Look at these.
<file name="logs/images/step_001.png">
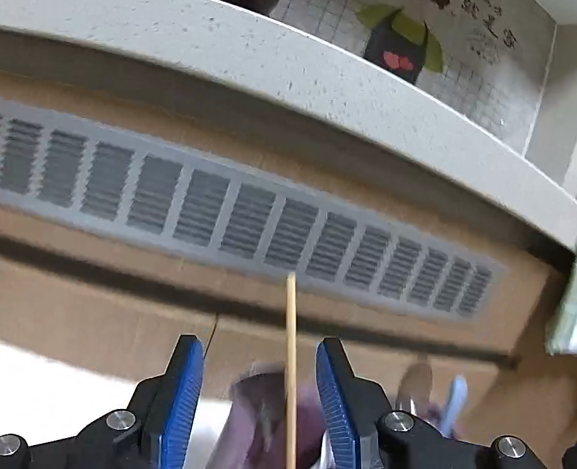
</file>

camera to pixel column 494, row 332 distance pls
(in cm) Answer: From the viewpoint of this photo, pixel column 494, row 332 is 42.3 centimeters away.
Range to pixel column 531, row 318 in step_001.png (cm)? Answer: Judging by eye, pixel column 531, row 318 in step_001.png is 44.0 centimeters from the camera.
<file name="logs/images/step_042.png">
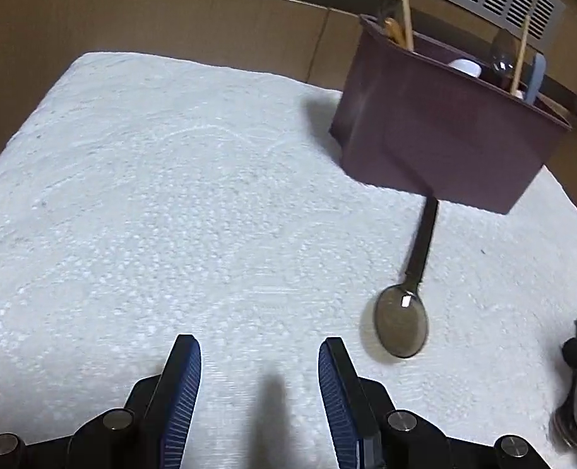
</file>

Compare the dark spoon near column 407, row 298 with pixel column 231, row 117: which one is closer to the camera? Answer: For the dark spoon near column 407, row 298 versus pixel column 231, row 117, closer to the camera is the dark spoon near column 407, row 298.
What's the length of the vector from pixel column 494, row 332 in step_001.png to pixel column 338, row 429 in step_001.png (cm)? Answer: Taking depth into account, pixel column 494, row 332 in step_001.png and pixel column 338, row 429 in step_001.png are 42.0 centimeters apart.
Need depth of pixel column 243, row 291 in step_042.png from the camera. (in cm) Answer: Pixel column 243, row 291 in step_042.png is at a depth of 18.3 centimeters.
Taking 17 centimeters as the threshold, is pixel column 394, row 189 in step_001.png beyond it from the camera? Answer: yes
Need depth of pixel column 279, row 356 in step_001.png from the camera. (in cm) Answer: The distance from the camera to pixel column 279, row 356 in step_001.png is 35.2 centimeters.
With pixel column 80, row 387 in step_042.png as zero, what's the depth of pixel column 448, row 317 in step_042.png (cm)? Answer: From the viewpoint, pixel column 448, row 317 in step_042.png is farther than pixel column 80, row 387 in step_042.png by approximately 8.2 centimeters.
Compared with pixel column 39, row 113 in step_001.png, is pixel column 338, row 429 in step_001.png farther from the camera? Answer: no
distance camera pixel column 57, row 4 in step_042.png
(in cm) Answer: The z-distance from the camera to pixel column 57, row 4 in step_042.png is 28.6 centimeters.
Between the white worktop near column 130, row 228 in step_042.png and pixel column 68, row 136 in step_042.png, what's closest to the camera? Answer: Depth-wise, of the white worktop near column 130, row 228 in step_042.png and pixel column 68, row 136 in step_042.png, the nearer is the white worktop near column 130, row 228 in step_042.png.
